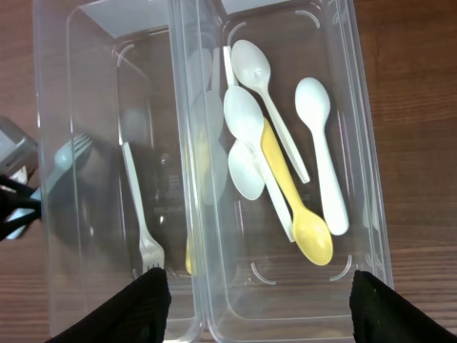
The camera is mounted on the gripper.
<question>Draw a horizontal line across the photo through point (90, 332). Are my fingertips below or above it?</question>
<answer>Above.</answer>
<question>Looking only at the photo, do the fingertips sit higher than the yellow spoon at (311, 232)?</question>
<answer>No.</answer>
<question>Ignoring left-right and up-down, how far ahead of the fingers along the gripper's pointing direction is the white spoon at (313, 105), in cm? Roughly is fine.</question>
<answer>23 cm.</answer>
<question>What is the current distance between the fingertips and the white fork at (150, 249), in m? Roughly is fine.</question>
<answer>0.27 m.</answer>
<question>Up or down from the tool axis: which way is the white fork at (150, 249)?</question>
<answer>Down.</answer>
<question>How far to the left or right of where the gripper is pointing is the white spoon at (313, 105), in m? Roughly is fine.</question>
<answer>0.05 m right.</answer>
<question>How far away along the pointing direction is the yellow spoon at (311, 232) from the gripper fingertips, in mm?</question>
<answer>171 mm.</answer>
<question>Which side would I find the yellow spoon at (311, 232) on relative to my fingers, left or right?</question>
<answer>Right.</answer>
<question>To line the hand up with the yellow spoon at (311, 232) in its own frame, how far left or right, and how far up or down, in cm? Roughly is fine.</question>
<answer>5 cm right / 10 cm down.</answer>
